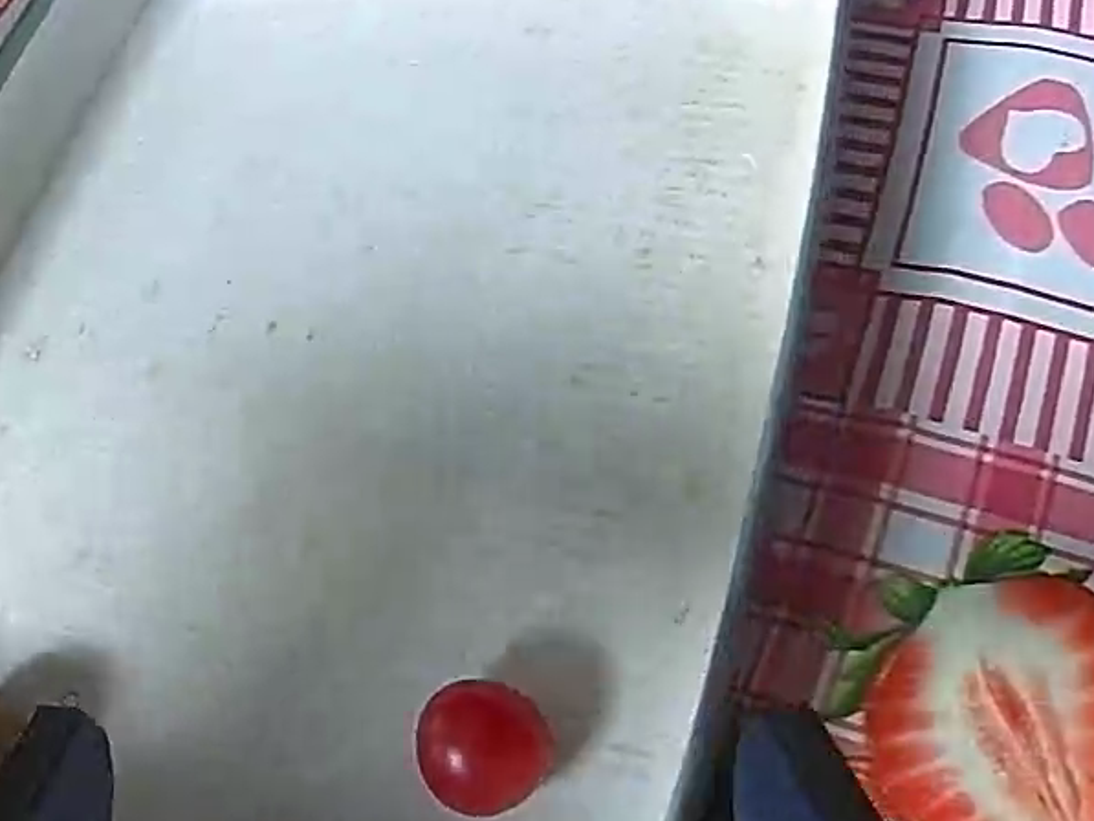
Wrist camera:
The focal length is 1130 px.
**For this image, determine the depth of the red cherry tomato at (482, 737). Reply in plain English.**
The red cherry tomato at (482, 737) lies at roughly 6.6 inches from the camera.

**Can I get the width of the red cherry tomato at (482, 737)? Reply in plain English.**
Width-wise, the red cherry tomato at (482, 737) comes in at 0.9 inches.

